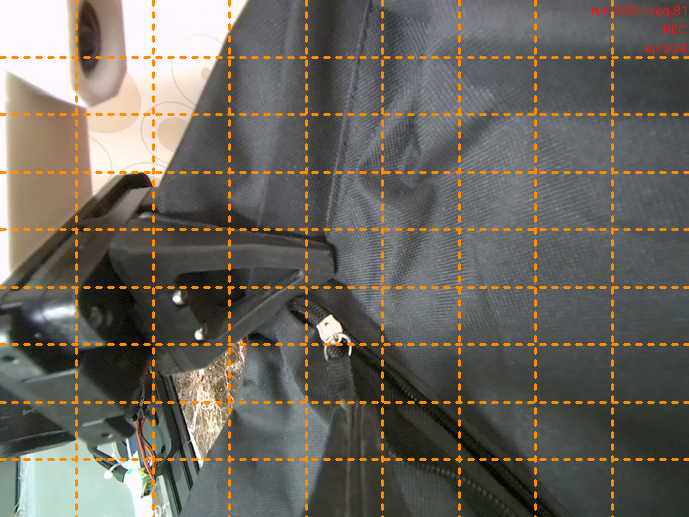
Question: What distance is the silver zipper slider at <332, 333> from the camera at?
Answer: 5.2 inches

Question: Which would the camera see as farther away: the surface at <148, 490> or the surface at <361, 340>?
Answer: the surface at <148, 490>

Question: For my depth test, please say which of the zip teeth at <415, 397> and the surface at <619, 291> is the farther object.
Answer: the zip teeth at <415, 397>

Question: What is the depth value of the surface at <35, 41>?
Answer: 2.9 inches

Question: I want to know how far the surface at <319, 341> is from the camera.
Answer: 5.3 inches

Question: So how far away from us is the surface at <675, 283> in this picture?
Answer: 2.6 inches

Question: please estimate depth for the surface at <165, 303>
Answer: 4.5 inches

